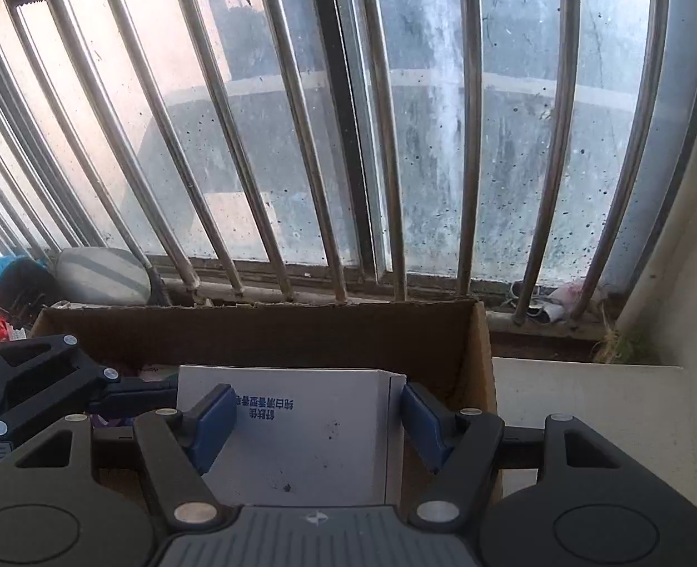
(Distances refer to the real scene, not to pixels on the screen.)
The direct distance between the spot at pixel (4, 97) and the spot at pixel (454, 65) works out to 917 millimeters.
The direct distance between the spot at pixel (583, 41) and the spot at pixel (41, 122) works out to 1017 millimeters.
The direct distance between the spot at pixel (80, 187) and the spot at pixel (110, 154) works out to 181 millimeters.
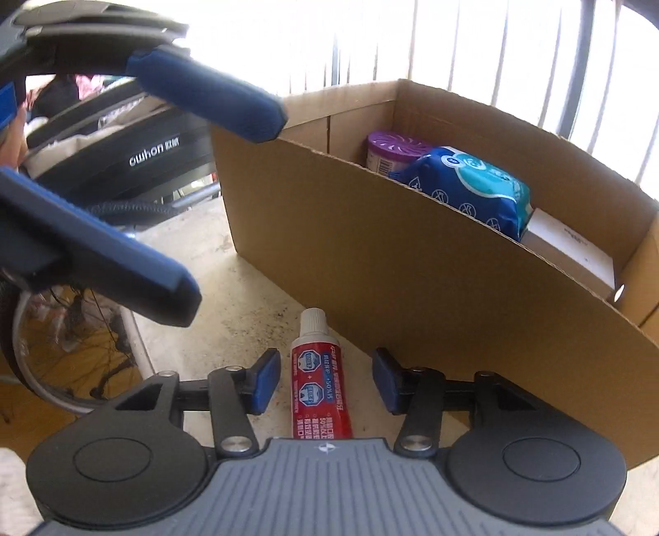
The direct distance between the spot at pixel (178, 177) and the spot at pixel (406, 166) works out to 391 millimeters.
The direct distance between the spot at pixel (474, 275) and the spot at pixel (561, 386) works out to 61 millimeters.
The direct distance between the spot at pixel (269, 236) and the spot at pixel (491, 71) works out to 672 millimeters.
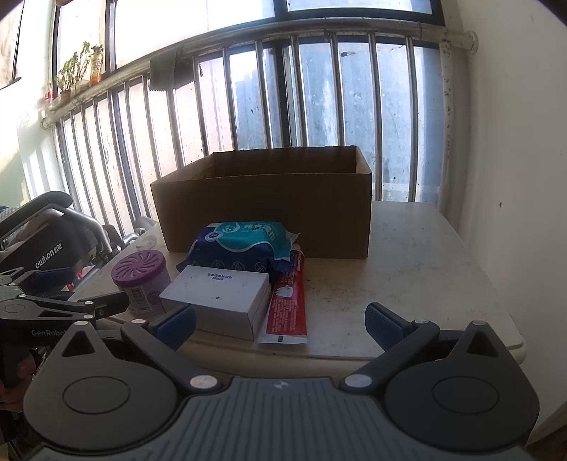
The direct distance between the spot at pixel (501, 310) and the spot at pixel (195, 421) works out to 319 millimeters.
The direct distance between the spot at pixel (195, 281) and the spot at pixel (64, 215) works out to 475 millimeters.
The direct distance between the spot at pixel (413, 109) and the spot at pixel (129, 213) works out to 1550 millimeters.
